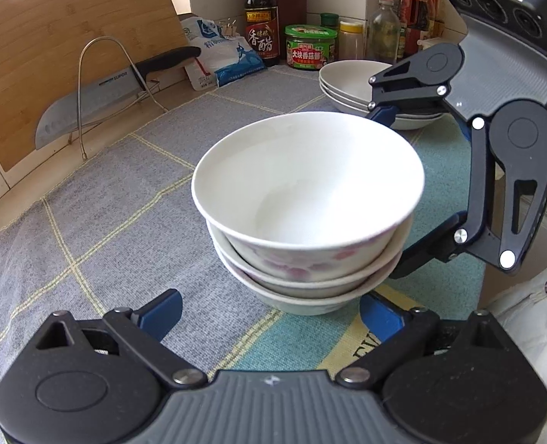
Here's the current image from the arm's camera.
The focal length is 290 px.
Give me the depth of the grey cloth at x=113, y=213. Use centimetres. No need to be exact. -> 24 cm
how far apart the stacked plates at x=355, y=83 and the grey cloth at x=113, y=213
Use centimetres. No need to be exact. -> 38 cm
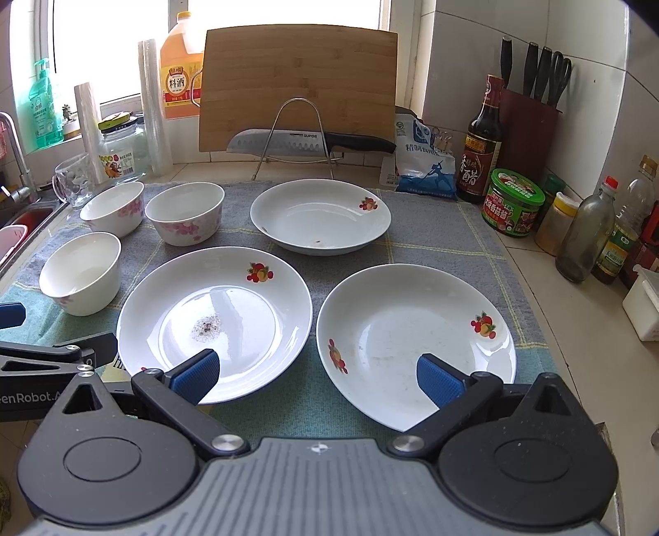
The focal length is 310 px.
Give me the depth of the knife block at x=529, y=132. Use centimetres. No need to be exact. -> 40 cm
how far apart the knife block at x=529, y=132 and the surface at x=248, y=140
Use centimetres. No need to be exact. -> 51 cm
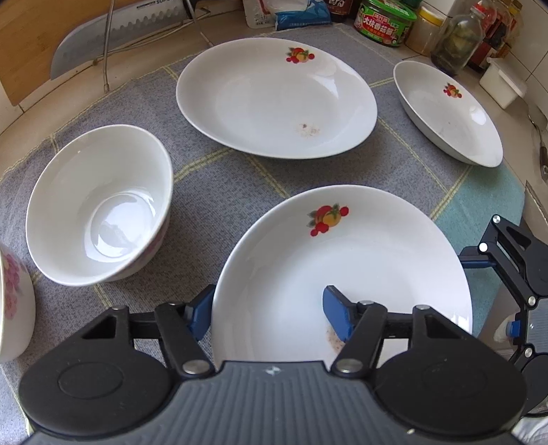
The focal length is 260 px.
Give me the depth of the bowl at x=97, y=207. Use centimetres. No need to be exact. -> 17 cm
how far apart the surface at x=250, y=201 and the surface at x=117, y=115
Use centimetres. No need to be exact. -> 17 cm
